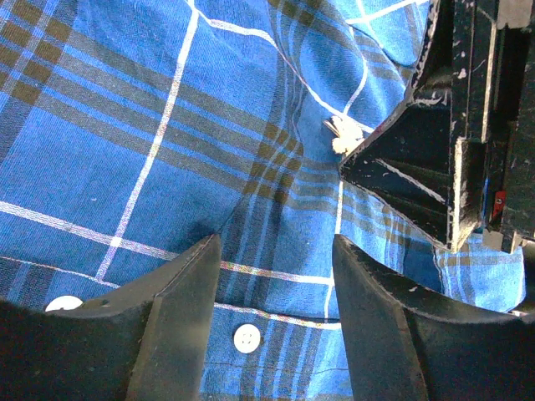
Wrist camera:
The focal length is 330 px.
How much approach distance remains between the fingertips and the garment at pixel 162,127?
Approximately 26 mm
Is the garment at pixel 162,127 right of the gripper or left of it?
Left
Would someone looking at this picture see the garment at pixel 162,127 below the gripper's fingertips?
No
